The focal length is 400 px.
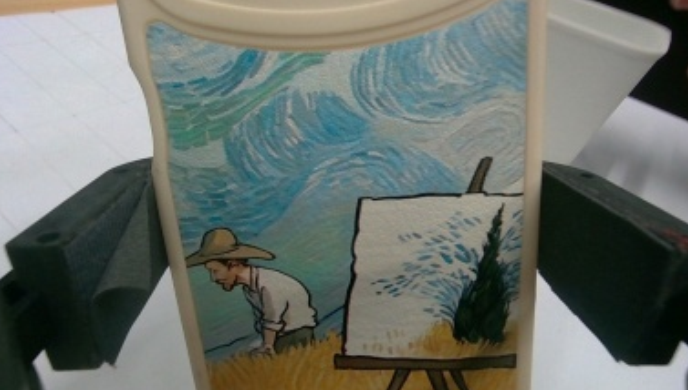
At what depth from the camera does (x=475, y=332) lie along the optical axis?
85mm

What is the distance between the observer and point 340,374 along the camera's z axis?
0.08m

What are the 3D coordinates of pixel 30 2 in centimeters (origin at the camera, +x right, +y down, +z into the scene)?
(-28.6, -17.5, 35.1)

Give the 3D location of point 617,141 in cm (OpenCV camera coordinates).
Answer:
(25.3, -5.0, 37.5)

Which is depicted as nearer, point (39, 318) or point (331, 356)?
point (39, 318)

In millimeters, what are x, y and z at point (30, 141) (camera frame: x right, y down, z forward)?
(-168, -29, 204)

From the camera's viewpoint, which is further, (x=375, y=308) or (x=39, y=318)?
(x=375, y=308)

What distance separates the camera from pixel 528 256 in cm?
8.1

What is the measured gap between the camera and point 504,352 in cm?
8.6

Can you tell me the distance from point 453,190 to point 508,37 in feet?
0.10

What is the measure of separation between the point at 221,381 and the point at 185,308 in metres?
0.02

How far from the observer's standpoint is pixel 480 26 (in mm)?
71

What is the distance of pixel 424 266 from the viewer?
81mm

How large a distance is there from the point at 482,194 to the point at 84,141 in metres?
0.22

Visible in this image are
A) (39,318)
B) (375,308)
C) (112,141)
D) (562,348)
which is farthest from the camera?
(112,141)

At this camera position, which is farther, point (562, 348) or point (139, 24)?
point (562, 348)

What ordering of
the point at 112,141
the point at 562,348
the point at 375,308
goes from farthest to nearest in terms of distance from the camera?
1. the point at 112,141
2. the point at 562,348
3. the point at 375,308

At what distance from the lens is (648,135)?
0.40 meters

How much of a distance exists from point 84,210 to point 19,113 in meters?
0.21

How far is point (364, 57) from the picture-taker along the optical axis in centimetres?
7.0

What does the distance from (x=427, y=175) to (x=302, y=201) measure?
0.03m

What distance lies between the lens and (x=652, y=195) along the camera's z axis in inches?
12.16

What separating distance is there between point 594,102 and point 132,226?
274 mm
